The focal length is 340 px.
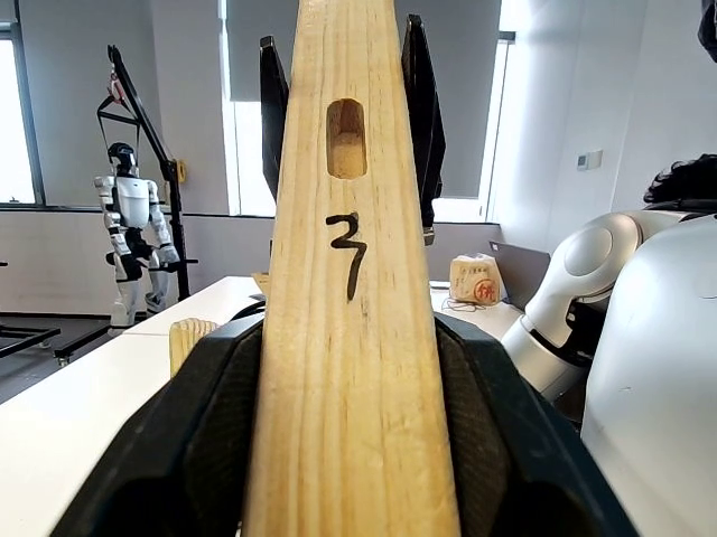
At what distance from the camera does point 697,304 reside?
0.151 metres

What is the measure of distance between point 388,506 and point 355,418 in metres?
0.016

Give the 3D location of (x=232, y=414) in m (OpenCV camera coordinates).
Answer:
(-0.024, 0.023, 0.066)

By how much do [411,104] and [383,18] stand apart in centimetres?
3.6

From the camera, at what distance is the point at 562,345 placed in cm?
27.2

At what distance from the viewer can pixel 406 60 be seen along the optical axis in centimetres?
12.2

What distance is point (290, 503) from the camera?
0.063 metres

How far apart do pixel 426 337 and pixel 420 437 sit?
21mm

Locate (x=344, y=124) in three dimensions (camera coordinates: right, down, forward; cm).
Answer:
(-0.5, -5.7, 11.5)

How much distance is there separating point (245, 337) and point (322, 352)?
0.057 ft

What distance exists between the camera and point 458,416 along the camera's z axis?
2.70 inches

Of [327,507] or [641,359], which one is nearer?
[327,507]

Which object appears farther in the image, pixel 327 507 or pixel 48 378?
pixel 48 378

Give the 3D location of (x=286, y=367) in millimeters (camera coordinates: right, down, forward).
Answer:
(-16, 16, 75)

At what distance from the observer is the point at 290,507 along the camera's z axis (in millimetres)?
63

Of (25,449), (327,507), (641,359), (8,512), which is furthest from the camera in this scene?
(25,449)

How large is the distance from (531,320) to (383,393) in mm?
260

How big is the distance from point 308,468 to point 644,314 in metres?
0.190

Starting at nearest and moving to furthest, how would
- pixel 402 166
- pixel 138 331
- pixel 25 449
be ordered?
pixel 402 166, pixel 25 449, pixel 138 331

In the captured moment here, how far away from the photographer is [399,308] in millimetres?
80

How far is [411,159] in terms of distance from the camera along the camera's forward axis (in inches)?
4.00

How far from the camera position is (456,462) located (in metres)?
0.068

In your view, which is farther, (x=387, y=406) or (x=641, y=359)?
(x=641, y=359)
